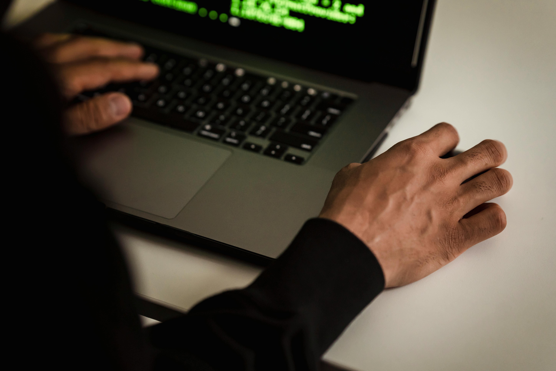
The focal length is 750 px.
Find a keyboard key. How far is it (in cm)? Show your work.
Location: (293, 141)
Edge pixels: (272, 135), (315, 145)
Size in pixels = √((315 − 272)² + (145 − 135)²) = 44 px
Real size ≈ 3.9 cm
Depth = focal length × real size / size in pixels = 750 × 3.9 / 44 = 66.5 cm
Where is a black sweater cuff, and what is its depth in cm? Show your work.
Location: (322, 279)
Edge pixels: (262, 305), (374, 256)
Size in pixels = √((374 − 262)² + (305 − 256)²) = 122 px
Real size ≈ 8.5 cm
Depth = focal length × real size / size in pixels = 750 × 8.5 / 122 = 52.3 cm
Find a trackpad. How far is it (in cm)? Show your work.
Location: (148, 166)
Edge pixels: (82, 158), (213, 173)
Size in pixels = √((213 − 82)² + (173 − 158)²) = 132 px
Real size ≈ 11.3 cm
Depth = focal length × real size / size in pixels = 750 × 11.3 / 132 = 64.2 cm
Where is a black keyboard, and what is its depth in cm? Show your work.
Location: (233, 106)
Edge pixels: (80, 95), (333, 124)
Size in pixels = √((333 − 80)² + (124 − 95)²) = 255 px
Real size ≈ 23.4 cm
Depth = focal length × real size / size in pixels = 750 × 23.4 / 255 = 68.8 cm
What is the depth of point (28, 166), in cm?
37.3
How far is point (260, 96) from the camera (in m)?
0.692
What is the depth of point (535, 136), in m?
0.671
